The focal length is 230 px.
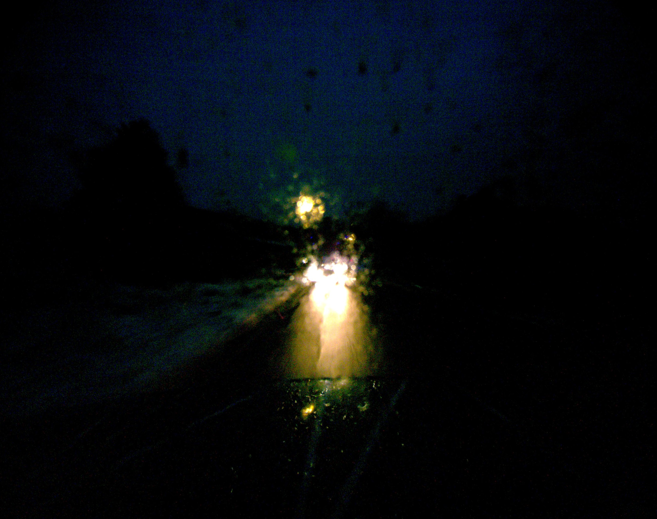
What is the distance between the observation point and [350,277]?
2356cm

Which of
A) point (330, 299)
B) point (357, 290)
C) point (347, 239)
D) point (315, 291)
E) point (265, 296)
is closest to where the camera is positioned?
point (330, 299)

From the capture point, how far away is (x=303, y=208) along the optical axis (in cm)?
2079

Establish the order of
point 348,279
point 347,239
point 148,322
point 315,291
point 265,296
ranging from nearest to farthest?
point 148,322
point 265,296
point 315,291
point 348,279
point 347,239

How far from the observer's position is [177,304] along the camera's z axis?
9.06 m

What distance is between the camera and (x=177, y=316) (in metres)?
7.67

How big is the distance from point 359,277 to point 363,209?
45.7 ft

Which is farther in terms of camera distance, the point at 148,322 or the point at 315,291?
the point at 315,291

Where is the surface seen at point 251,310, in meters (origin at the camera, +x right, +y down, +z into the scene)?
(-2.74, 1.66, 8.03)

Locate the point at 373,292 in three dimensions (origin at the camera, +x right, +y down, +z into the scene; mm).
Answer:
(2407, 1662, 12624)

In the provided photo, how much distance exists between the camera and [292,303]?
9090 millimetres

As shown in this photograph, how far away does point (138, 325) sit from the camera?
258 inches

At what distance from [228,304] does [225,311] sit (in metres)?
1.50

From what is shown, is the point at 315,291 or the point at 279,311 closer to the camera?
the point at 279,311

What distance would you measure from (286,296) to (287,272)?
15967 millimetres

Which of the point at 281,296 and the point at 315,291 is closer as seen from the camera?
the point at 281,296

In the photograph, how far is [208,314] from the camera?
7956 mm

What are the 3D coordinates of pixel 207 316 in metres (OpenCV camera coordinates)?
(-3.94, 1.77, 7.44)

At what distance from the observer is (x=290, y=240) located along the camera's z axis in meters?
47.7

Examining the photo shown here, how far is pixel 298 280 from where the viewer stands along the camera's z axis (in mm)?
19220

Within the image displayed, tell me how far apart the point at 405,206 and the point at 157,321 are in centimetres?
2997

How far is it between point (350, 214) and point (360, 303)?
87.8 feet

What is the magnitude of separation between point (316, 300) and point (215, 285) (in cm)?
917
